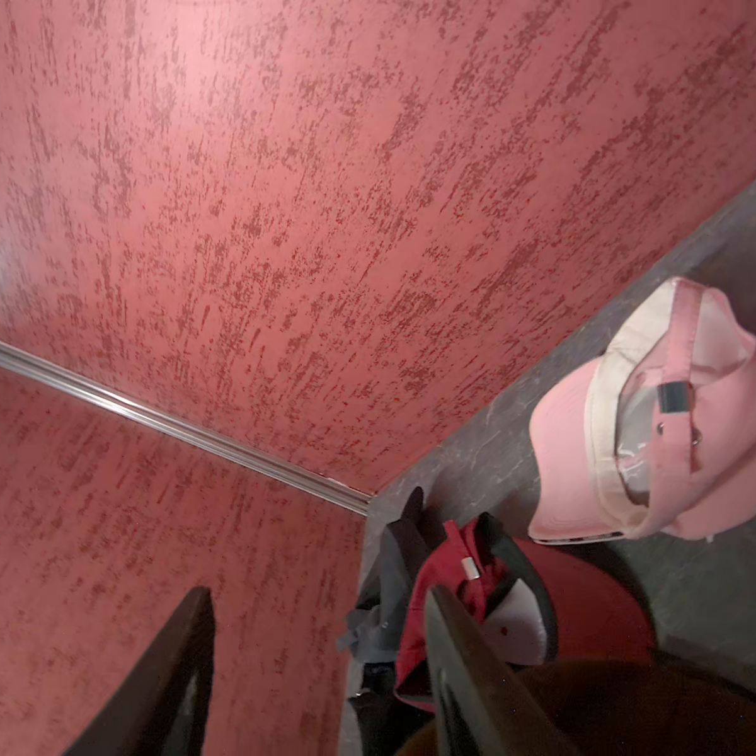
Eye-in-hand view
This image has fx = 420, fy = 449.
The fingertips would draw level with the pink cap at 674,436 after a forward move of one hundred eighty-one millimetres.
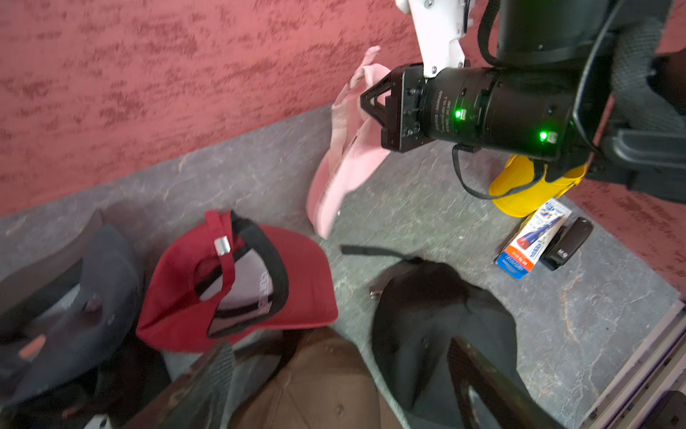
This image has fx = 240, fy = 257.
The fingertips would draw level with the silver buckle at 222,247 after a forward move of two hundred twenty-nine millimetres.
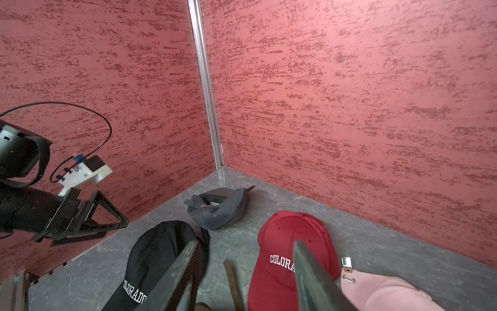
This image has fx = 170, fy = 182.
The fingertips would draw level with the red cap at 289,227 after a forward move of two hundred twenty-five millimetres.
